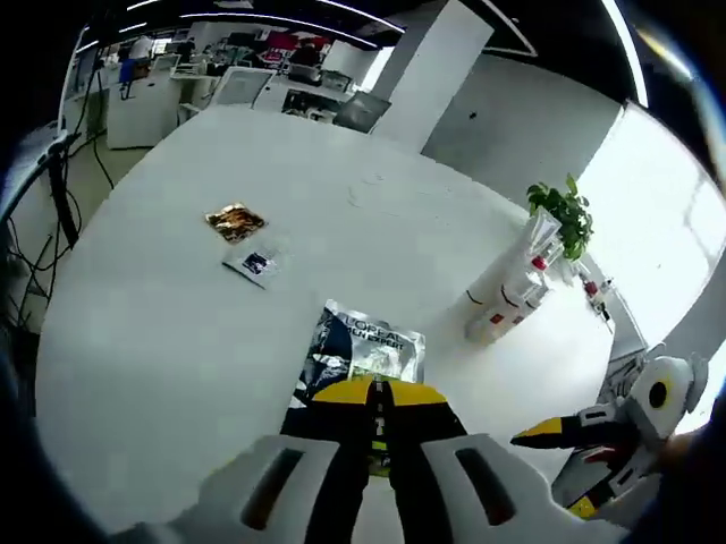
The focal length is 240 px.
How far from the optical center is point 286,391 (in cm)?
16.8

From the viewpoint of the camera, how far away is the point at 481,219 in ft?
2.261

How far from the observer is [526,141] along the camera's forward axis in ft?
6.606

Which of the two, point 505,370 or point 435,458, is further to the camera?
point 505,370

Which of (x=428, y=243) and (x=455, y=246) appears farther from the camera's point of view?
(x=455, y=246)

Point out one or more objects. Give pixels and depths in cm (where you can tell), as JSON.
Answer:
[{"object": "white table", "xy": [148, 329]}, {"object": "small white sachet", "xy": [254, 264], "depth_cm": 24.0}, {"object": "tall white tube", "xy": [508, 291], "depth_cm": 24.1}, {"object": "gold sachet", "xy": [235, 221], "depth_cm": 27.0}, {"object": "potted plant", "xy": [564, 210], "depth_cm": 70.1}]

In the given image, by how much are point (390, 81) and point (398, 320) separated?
2.948 m

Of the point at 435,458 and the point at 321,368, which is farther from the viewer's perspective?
the point at 321,368

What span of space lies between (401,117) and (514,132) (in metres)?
1.406

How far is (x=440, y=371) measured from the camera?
0.240m

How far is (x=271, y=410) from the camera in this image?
0.498 feet

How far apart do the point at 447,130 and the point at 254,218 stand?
3.580 m

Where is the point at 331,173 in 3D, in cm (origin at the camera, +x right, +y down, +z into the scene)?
(-7.5, -20.4, 46.9)

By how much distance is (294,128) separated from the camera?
62.1 centimetres

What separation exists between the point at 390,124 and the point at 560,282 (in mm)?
2520

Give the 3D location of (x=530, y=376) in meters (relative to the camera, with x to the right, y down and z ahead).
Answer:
(0.254, 0.165, 0.285)

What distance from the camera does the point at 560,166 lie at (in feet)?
5.617

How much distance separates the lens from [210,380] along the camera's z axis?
145 millimetres
